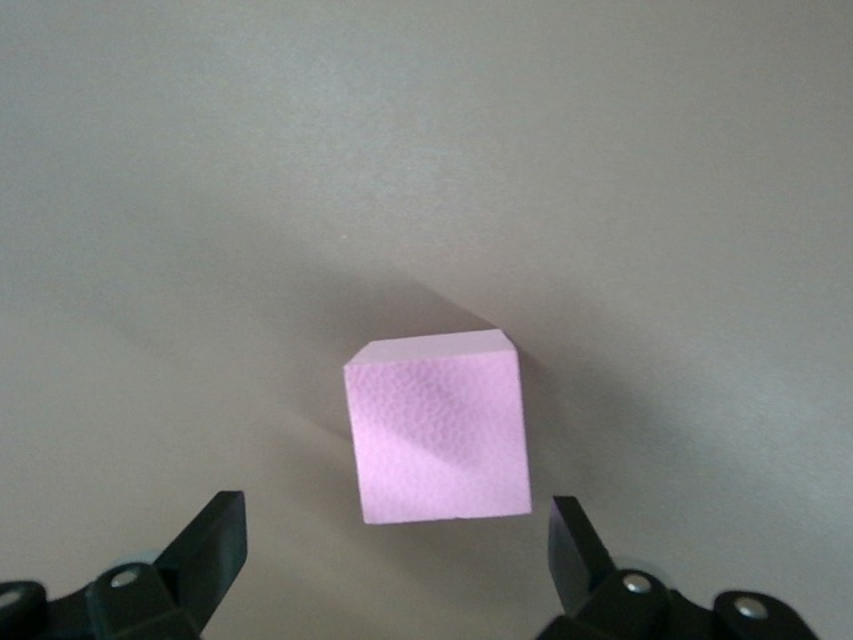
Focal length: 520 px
Relative to the end effector, the pink block falls on the right.
The pink block lies ahead of the gripper tips, along the gripper axis, by 21 millimeters.
For the arm to point straight at the pink block, its up/down shift in the gripper's own frame is 29 millimeters up.
